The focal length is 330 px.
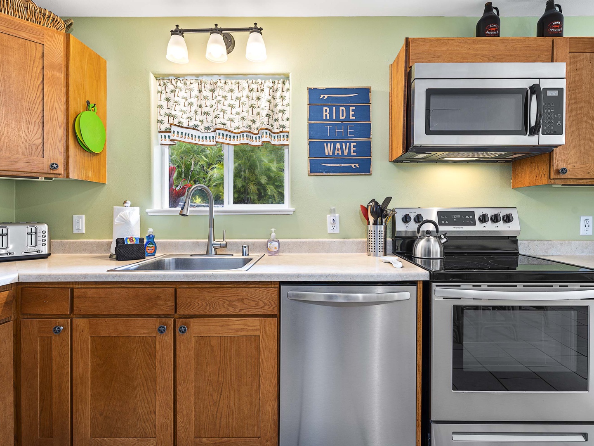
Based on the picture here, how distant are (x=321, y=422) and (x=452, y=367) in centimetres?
61

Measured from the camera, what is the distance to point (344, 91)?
2099mm

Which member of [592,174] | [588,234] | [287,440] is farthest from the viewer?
[588,234]

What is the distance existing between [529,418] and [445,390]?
378 millimetres

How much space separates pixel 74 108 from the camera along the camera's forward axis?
74.8 inches

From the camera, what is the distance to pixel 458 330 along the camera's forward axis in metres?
1.38

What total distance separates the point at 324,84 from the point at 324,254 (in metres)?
1.08

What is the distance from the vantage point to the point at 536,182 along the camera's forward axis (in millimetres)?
1844

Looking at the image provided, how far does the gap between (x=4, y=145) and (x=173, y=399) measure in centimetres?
147

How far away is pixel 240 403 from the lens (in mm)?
1438

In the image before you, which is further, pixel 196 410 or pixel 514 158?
pixel 514 158

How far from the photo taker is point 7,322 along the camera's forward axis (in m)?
1.43

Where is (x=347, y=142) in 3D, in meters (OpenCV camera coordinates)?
(0.33, -0.51, 2.11)

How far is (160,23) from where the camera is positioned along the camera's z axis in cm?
215

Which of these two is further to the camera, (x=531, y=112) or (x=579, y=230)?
(x=579, y=230)

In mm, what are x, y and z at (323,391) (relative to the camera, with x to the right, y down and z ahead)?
(114, 718, 1413)

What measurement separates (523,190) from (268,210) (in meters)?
1.64

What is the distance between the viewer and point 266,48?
7.02 ft

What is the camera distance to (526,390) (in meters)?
1.37

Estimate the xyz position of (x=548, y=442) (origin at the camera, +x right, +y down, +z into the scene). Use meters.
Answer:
(1.07, 0.93, 1.37)

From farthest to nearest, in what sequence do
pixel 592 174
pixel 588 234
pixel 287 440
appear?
1. pixel 588 234
2. pixel 592 174
3. pixel 287 440

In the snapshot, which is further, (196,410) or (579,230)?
(579,230)

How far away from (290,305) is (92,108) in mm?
1682
